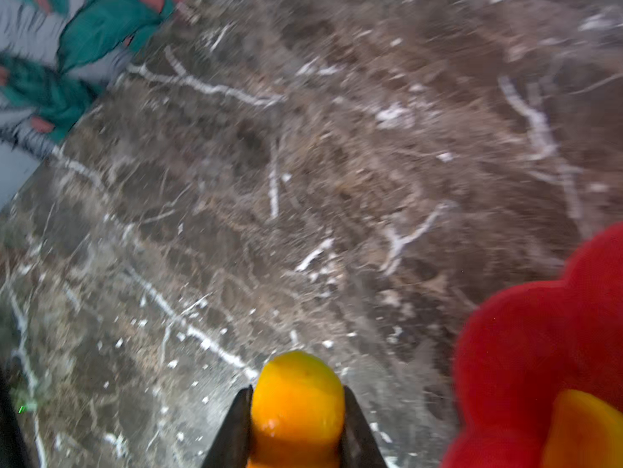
Between the brown marble table @ (284, 175) and the fruit bowl @ (590, 312), the lens is nearest to the fruit bowl.
Point (343, 252) has a depth from the camera of 246 mm.
Point (584, 335) appears at a camera distance of 172 mm.
Seen from the camera, point (123, 444) lies at a depth of 237 mm.
